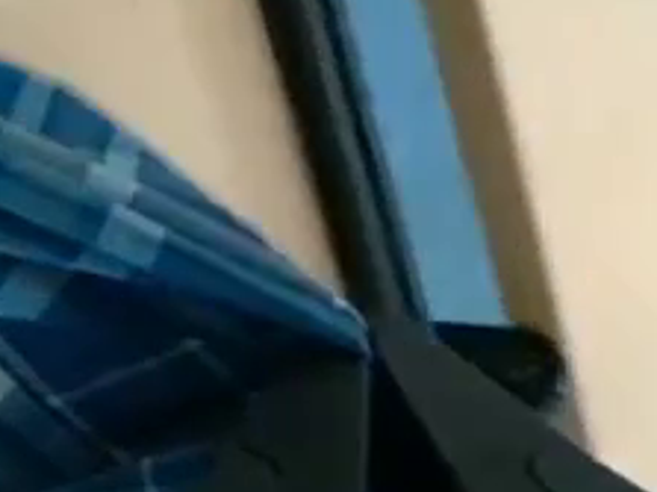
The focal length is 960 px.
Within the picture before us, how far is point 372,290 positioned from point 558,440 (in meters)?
0.260

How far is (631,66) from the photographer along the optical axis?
0.427 meters

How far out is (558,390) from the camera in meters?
0.375

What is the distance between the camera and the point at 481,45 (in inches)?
14.10

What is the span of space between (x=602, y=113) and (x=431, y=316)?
4.88 inches

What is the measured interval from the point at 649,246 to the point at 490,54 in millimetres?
135

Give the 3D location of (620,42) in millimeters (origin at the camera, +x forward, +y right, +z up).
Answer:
(421, 125, 88)

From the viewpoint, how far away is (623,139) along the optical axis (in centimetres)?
42.2

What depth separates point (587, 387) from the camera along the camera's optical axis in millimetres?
404

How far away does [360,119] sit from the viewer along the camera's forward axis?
325 millimetres

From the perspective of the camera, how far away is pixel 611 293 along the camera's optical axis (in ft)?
1.367

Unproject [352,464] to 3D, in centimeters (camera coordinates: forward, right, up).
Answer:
(7.2, 0.2, -1.6)

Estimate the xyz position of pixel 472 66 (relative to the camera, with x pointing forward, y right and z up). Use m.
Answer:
(0.362, 0.053, 0.067)

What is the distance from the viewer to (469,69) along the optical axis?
36.3cm

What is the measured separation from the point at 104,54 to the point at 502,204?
6.89 inches

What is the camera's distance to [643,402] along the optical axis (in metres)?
0.437
